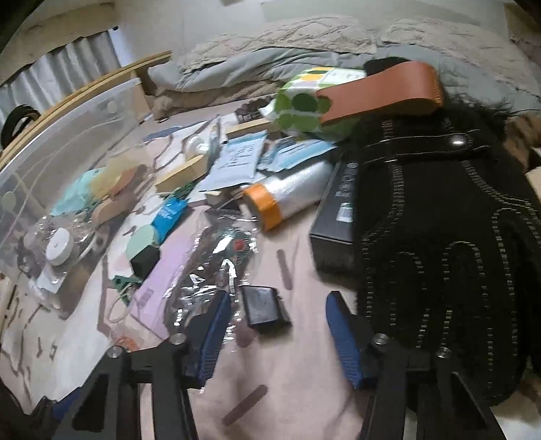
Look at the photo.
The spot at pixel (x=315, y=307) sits fourteen centimetres from the camera.
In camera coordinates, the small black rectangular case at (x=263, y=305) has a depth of thirteen centimetres.
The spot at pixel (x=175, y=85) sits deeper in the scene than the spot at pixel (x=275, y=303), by fifty-two centimetres.
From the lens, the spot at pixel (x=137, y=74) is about seventy-eight centimetres away.
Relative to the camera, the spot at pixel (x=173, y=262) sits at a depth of twenty centimetres.
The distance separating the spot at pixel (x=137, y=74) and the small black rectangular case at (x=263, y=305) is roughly one hundred twenty centimetres.
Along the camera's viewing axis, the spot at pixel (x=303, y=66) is fifty-five centimetres out.
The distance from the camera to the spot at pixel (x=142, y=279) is nineteen centimetres.
